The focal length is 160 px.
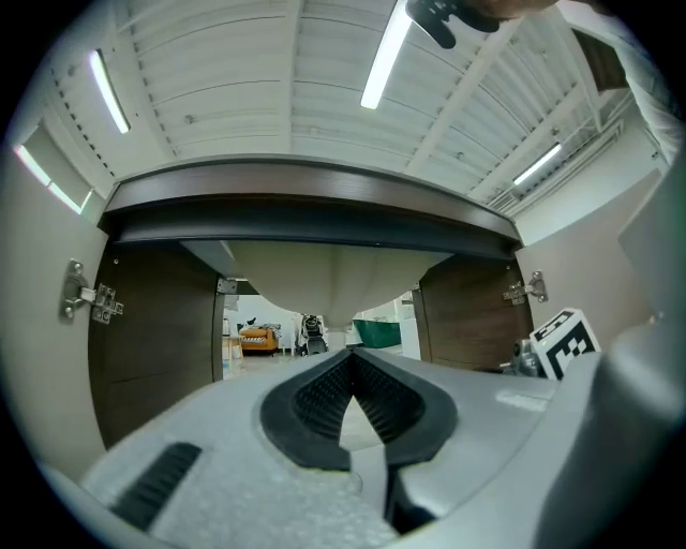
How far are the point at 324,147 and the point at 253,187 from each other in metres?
2.521

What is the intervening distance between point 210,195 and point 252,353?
370.2 cm

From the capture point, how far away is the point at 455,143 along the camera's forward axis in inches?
72.32

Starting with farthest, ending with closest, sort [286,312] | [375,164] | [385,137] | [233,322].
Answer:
[286,312]
[233,322]
[375,164]
[385,137]

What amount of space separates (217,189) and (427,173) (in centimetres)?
327.1

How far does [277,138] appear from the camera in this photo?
172.7 centimetres

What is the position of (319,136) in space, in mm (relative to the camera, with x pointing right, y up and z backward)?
(-392, 1838, -1798)

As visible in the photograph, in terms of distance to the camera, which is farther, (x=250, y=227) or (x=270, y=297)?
(x=270, y=297)

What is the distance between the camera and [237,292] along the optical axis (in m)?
0.482

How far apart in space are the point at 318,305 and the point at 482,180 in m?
4.017

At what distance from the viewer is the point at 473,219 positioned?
0.688ft

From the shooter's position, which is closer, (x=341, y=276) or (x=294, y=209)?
(x=294, y=209)

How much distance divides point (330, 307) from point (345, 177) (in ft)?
0.735

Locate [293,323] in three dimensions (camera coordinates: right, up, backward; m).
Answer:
(-1.151, -1.071, -3.156)

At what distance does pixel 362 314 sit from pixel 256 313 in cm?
270.5

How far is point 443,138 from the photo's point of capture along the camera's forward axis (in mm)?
1804

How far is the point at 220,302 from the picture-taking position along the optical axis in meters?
0.439

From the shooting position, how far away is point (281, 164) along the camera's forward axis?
0.152 m

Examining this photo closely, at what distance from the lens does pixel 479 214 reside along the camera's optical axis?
0.732ft

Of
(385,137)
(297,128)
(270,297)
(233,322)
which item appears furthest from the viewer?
(233,322)

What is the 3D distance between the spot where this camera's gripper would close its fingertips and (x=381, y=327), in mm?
3528

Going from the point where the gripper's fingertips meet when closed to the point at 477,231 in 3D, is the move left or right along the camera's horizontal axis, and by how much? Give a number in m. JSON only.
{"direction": "right", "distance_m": 0.199}

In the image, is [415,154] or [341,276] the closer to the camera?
[341,276]

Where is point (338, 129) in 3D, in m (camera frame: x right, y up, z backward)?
(-0.141, 1.894, -1.726)

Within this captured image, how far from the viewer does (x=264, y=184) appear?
5.38 inches

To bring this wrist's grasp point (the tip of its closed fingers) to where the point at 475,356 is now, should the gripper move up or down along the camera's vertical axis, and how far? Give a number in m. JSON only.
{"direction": "down", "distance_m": 0.194}

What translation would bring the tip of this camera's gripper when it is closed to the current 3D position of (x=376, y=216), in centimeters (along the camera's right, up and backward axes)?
(2.3, 11.6, -6.4)
